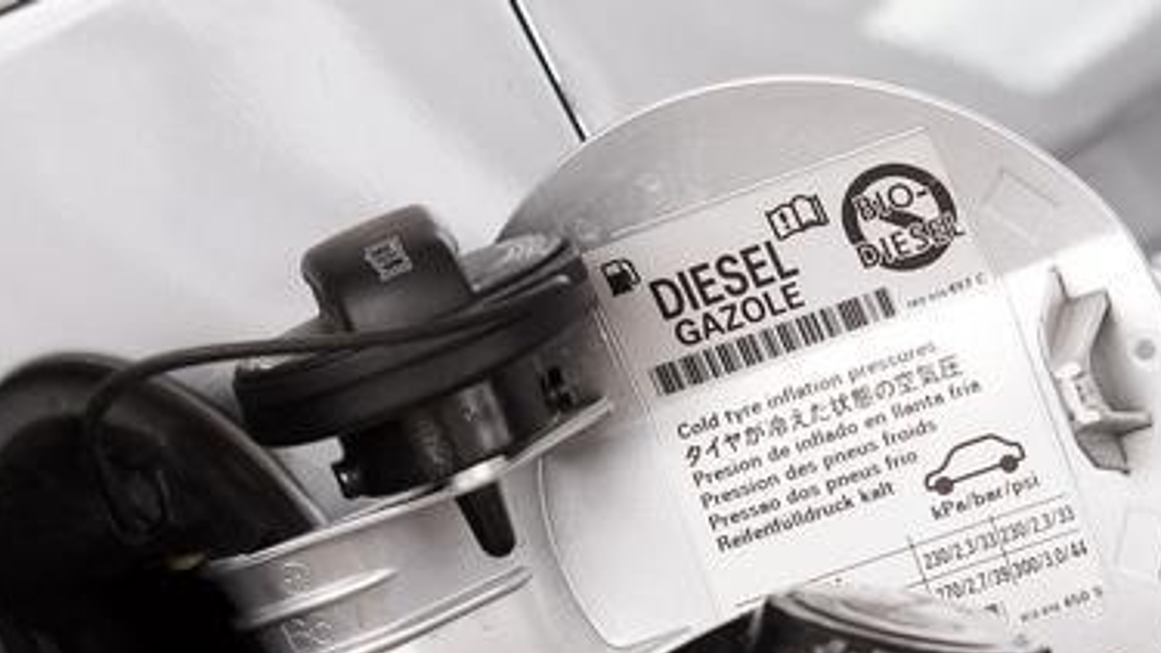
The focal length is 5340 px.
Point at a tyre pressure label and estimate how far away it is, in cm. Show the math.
Pixel: (852, 394)
Edge pixels: (679, 215), (1063, 611)
Apparent span = √((1063 - 679)² + (611 - 215)²) = 552 px
True span ≈ 11.0 cm
Depth = focal length × true span / apparent span = 5340 × 11.0 / 552 = 106.4 cm
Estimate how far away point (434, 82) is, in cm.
112.8
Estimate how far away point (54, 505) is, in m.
1.083
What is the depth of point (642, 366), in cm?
107.0
